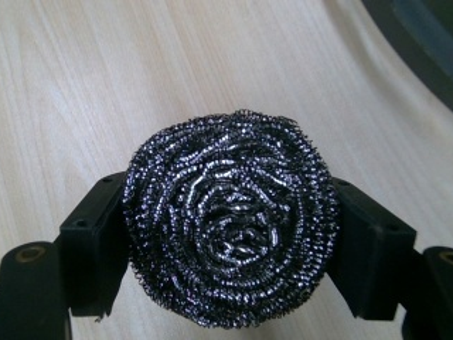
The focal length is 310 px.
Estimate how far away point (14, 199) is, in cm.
16.0
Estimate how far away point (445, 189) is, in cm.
13.5
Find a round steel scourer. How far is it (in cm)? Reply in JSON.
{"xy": [230, 201], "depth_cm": 6.1}
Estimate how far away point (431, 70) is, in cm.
13.2
